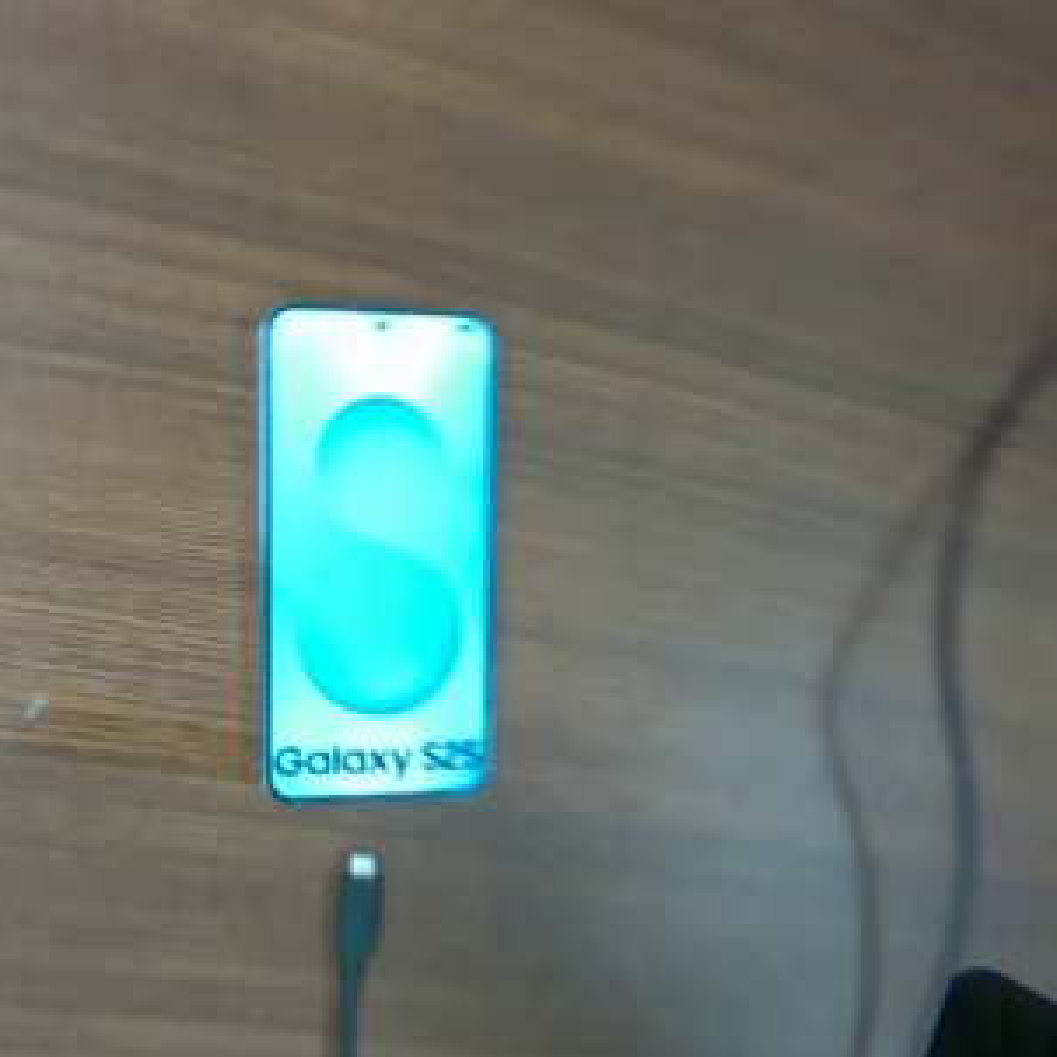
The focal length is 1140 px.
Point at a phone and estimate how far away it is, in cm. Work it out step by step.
Position in the image: (379, 386)
Opposite edges: (377, 309), (377, 796)
Size in the image = 796 - 309 = 487 px
Actual size ≈ 14.5 cm
Distance from the camera = focal length · actual size / size in the image = 1140 · 14.5 / 487 = 33.9 cm
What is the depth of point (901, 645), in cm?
39.4
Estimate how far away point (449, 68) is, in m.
0.341
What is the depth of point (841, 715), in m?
0.391
